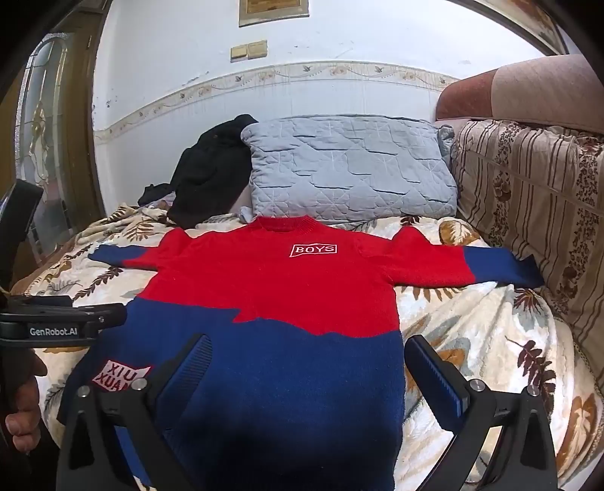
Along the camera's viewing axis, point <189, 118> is 835 millimetres out.
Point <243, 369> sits 201 millimetres from the camera.
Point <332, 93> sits 754 millimetres from the camera.
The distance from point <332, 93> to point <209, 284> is 880 millimetres.
